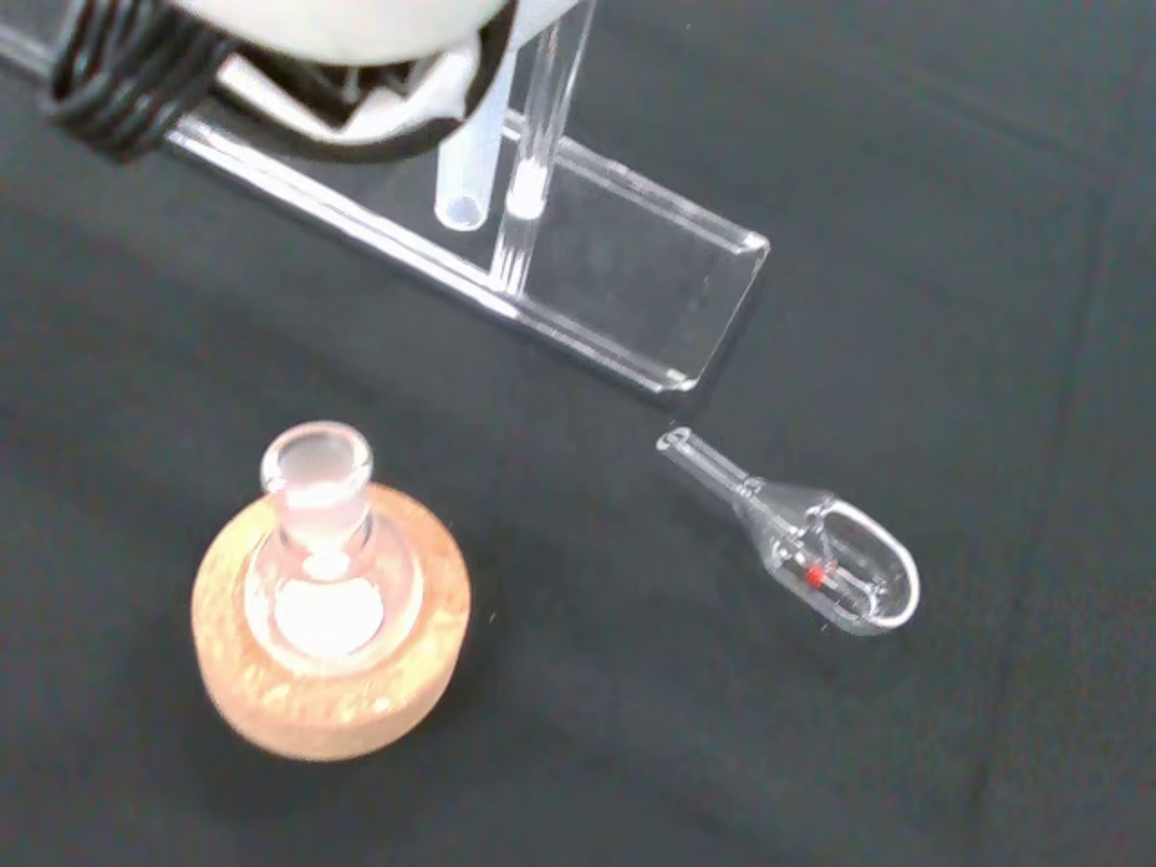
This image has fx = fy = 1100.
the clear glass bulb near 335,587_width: 45 millimetres
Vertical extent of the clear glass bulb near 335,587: 87 millimetres
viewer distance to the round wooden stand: 300 millimetres
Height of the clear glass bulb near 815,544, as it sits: 19 millimetres
